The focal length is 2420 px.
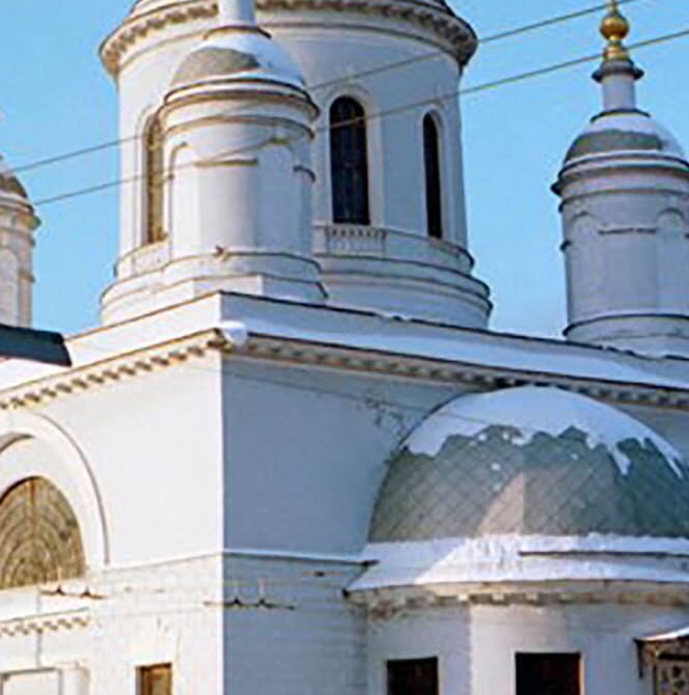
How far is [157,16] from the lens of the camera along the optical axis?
40197 millimetres

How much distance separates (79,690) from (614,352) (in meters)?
9.98

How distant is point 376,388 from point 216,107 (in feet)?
15.3

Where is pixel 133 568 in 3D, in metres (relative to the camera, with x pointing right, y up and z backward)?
(-3.00, -3.15, -34.46)

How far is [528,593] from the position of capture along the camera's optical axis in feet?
106

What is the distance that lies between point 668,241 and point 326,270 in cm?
627

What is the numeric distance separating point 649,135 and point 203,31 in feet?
25.3

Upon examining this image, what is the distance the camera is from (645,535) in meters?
33.0

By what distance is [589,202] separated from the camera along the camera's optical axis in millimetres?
40805

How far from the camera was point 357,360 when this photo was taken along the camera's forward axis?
3438 centimetres

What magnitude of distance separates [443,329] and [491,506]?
407cm

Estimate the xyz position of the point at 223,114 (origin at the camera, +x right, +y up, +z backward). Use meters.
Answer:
(-1.74, 3.37, -34.94)

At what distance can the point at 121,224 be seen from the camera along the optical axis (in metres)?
40.5

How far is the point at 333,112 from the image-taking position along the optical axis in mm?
39281

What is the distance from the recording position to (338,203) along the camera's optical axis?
128ft

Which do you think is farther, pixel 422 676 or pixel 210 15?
pixel 210 15

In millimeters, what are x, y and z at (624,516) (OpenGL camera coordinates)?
(3720, -2242, -32867)

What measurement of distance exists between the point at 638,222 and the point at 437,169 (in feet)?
11.3

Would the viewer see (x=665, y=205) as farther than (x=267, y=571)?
Yes

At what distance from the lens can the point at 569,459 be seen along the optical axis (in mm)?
33282
